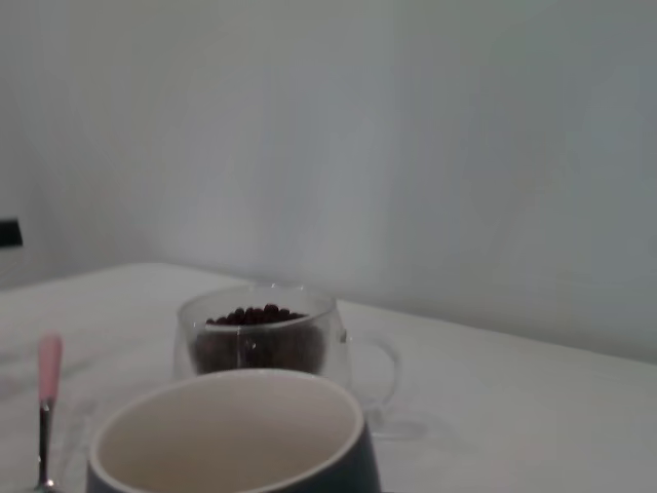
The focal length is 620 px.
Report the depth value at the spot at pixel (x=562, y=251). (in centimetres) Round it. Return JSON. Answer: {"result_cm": 51}
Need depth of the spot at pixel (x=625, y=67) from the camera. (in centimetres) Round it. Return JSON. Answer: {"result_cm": 45}
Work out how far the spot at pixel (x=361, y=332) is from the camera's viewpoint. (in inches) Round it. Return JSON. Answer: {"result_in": 23}
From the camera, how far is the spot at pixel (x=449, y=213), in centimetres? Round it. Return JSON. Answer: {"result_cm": 57}
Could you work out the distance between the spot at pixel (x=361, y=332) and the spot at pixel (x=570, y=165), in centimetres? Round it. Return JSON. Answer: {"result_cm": 23}
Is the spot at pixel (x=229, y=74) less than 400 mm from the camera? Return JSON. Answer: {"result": false}
